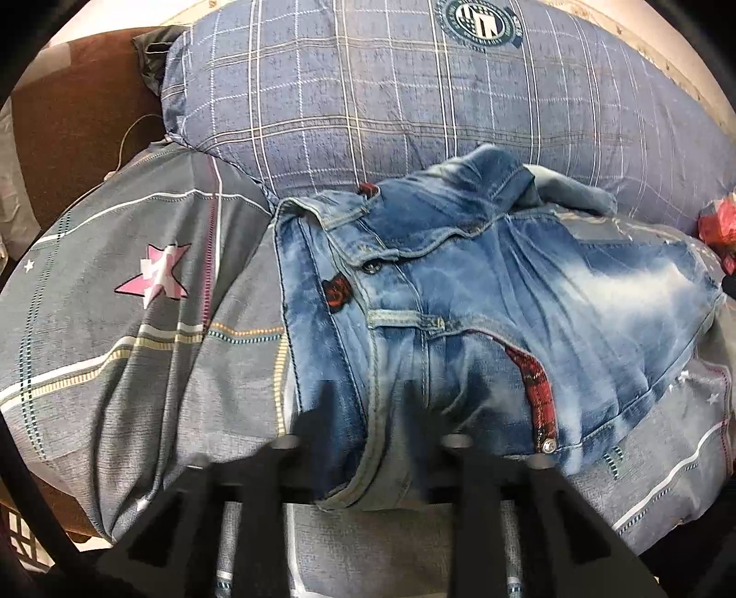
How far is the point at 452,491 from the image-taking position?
63 mm

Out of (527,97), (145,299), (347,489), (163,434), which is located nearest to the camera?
(347,489)

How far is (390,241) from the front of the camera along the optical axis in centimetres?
27.4

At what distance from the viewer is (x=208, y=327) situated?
239 millimetres

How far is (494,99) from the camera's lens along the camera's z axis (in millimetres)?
319

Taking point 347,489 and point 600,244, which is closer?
point 347,489

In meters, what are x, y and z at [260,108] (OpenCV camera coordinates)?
(-0.171, -0.332, 0.340)

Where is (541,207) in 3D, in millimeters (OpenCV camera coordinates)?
(265, -164, 349)

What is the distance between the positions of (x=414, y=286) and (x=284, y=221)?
220mm

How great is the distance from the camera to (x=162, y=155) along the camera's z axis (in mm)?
323

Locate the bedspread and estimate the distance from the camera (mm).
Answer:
[138,350], 159 mm

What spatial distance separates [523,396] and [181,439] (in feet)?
0.794

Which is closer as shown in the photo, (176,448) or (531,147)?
(176,448)

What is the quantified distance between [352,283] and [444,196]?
0.168 metres

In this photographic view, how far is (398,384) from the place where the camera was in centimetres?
16.0

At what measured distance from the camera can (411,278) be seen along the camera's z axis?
9.24 inches

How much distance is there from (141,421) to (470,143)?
518 millimetres

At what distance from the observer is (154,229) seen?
0.763 ft
